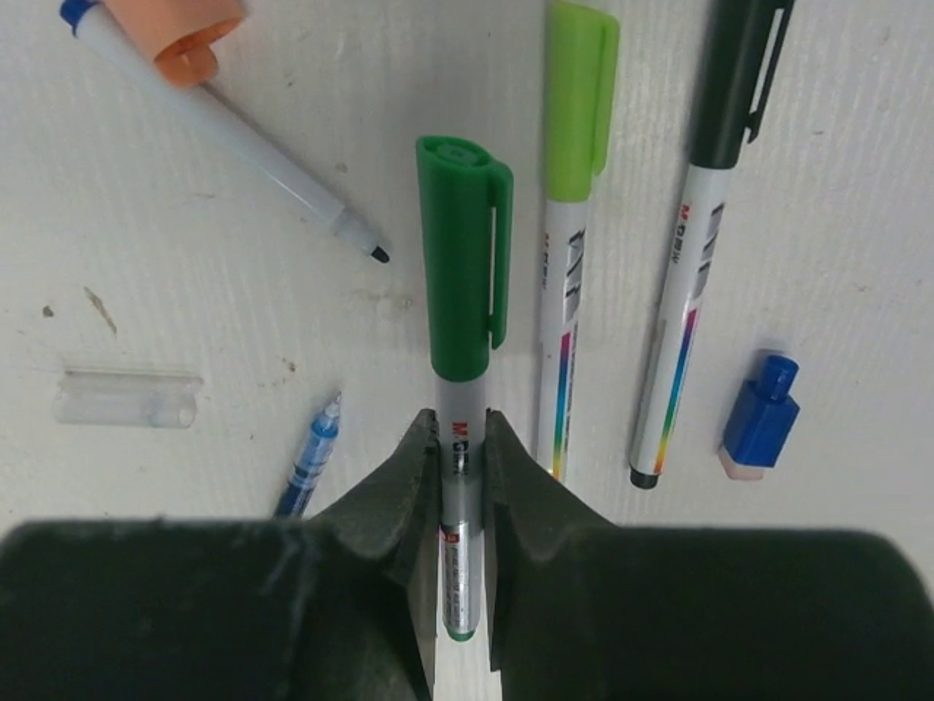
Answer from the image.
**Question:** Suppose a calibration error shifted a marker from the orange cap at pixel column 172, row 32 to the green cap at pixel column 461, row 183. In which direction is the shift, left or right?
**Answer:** right

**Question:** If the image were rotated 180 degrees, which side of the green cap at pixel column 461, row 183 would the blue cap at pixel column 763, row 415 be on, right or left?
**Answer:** left

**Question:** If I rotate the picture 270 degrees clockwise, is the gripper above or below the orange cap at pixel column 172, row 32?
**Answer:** above

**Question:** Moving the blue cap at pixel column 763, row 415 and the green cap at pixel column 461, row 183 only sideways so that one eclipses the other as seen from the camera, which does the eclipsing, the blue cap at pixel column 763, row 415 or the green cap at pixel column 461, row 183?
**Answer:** the green cap

